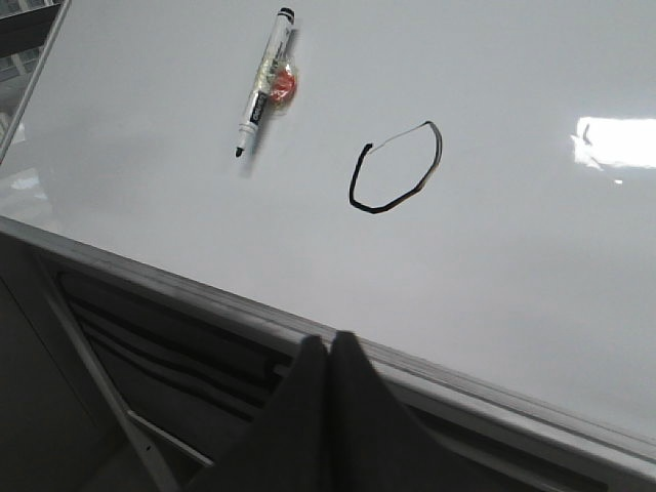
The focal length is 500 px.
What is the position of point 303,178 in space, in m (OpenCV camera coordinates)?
(-0.022, -0.045, 0.398)

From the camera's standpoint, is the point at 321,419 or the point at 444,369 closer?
the point at 321,419

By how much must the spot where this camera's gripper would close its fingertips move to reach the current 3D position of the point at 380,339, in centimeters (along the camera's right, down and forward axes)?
(3.1, 3.7, 21.3)

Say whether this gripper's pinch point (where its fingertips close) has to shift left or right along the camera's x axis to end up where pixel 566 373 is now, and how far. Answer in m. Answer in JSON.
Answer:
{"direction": "right", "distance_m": 0.126}

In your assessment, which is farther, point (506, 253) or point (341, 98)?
point (341, 98)

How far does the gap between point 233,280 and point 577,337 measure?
251 millimetres

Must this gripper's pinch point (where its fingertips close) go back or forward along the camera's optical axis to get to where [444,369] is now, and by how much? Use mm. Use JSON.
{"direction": "forward", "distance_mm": 187}

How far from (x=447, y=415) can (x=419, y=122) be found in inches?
7.79

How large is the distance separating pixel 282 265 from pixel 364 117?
0.130 meters

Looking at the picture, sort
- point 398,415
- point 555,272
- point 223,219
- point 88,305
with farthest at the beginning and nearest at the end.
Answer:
point 88,305
point 223,219
point 555,272
point 398,415

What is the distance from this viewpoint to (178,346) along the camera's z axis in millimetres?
598

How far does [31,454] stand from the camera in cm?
107.8

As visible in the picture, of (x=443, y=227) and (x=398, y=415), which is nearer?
(x=398, y=415)

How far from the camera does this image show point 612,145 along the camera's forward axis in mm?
293

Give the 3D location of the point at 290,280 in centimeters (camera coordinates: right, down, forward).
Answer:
(-3.1, 3.4, 37.8)

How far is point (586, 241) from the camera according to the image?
0.285 m

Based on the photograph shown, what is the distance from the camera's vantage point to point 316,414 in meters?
0.080

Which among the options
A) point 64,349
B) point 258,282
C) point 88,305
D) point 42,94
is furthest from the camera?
point 64,349

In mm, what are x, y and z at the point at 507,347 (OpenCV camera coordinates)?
(101, 65, 291)

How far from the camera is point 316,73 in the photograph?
0.419 metres

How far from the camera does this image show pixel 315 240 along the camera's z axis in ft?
1.237

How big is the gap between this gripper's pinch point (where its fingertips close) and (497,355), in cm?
20.3

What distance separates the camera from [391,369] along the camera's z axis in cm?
31.8

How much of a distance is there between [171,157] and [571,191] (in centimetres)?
35.0

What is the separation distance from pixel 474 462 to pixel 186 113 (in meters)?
0.395

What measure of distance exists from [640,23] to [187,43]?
39.6 cm

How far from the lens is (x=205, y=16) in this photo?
19.92 inches
